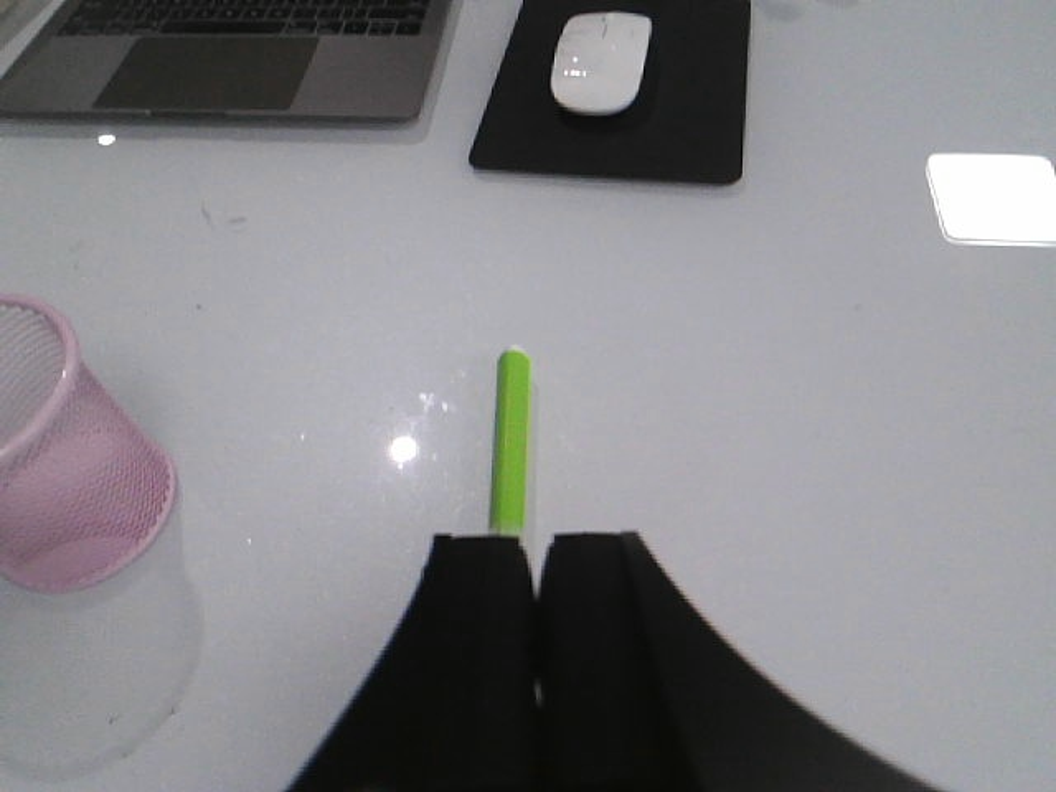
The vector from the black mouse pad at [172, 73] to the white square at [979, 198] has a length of 51.6 centimetres.
